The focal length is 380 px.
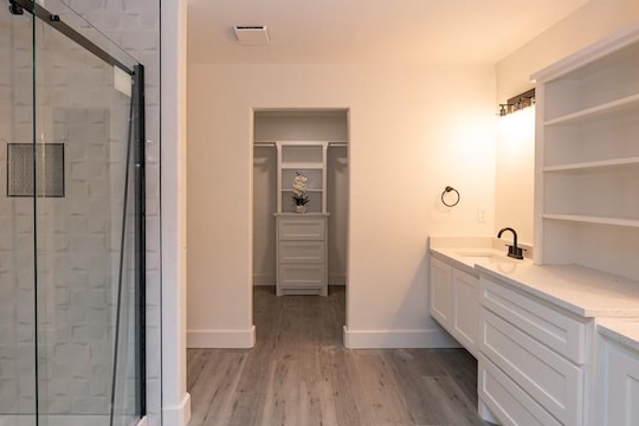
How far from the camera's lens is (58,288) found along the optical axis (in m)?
1.93

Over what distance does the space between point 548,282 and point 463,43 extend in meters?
1.83

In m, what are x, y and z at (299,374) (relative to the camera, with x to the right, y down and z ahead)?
(-0.15, 1.19, 2.88)

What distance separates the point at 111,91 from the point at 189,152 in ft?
4.19

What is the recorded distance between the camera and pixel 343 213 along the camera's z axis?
5682mm

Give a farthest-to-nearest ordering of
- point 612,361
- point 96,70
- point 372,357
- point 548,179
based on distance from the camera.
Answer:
point 372,357, point 548,179, point 96,70, point 612,361

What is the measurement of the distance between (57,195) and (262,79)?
1.92 metres

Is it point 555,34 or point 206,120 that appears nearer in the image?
point 555,34

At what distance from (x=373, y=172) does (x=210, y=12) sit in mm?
1764

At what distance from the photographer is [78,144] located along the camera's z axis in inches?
74.7

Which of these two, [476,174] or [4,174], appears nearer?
[4,174]

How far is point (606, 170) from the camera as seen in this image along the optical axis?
6.90ft

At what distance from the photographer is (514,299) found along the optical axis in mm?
1924

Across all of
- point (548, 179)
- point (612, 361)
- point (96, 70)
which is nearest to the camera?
point (612, 361)

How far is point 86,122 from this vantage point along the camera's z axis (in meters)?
1.94

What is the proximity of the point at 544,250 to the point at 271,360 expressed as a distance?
2.12 meters

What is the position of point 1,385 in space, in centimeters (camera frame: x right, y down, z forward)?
(-172, 93, 205)

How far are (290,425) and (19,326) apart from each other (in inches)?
62.6

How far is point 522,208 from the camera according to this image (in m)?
2.95

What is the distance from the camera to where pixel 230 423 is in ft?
7.44

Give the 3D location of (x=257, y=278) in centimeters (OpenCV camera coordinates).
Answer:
(-92, 96, 565)

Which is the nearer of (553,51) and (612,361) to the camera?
(612,361)

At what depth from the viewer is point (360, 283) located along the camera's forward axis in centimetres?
335
